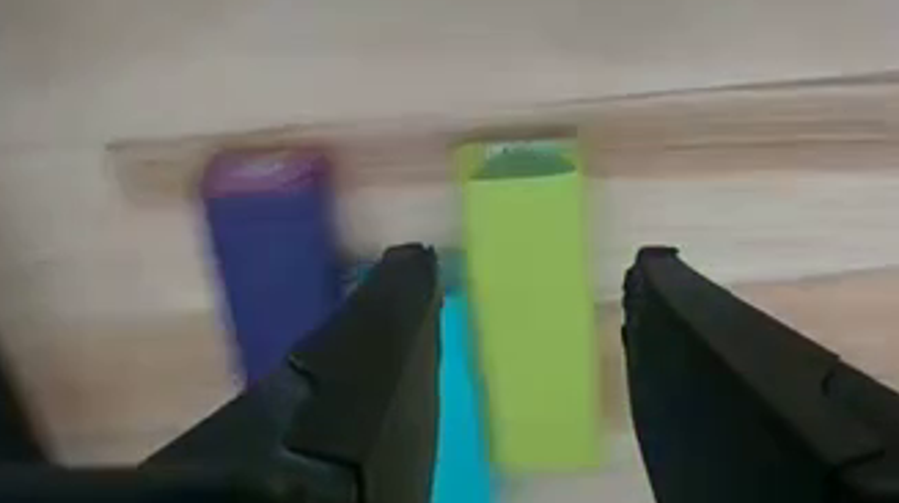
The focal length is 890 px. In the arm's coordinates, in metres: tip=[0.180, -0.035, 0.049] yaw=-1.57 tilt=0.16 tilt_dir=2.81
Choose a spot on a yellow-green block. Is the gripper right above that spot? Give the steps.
Yellow-green block: pixel (520, 177)
Where the gripper would land: (526, 68)
Error right in the picture ≈ -0.001 m
Error up in the picture ≈ -0.020 m
Picture right, in the arm's axes = (cos(yaw), sin(yaw)) = (cos(-1.57), sin(-1.57)) = (0.001, -1.000)
Picture up, in the arm's axes = (-sin(yaw), cos(yaw)) = (1.000, 0.001)
Move = error right × picture right + error up × picture up = -0.001 × (0.001, -1.000) + (-0.020) × (1.000, 0.001) = (-0.020, 0.001) m
Goal = tip + move = (0.180, -0.035) + (-0.020, 0.001) = (0.160, -0.034) m
Length of the move = √((-0.020)² + 0.001²) = 0.02002 m
Lined up (within 0.02 m)? 0.02002 ≥ 0.02, so no
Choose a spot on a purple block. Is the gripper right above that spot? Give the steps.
Purple block: pixel (265, 188)
Where the gripper would land: (526, 68)
Error right in the picture ≈ -0.049 m
Error up in the picture ≈ -0.021 m
Picture right, in the arm's axes = (cos(yaw), sin(yaw)) = (cos(-1.57), sin(-1.57)) = (0.001, -1.000)
Picture up, in the arm's axes = (-sin(yaw), cos(yaw)) = (1.000, 0.001)
Move = error right × picture right + error up × picture up = -0.049 × (0.001, -1.000) + (-0.021) × (1.000, 0.001) = (-0.021, 0.049) m
Goal = tip + move = (0.180, -0.035) + (-0.021, 0.049) = (0.159, 0.014) m
Length of the move = √((-0.021)² + 0.049²) = 0.053 m
Lined up (within 0.02 m)? 0.053 ≥ 0.02, so no
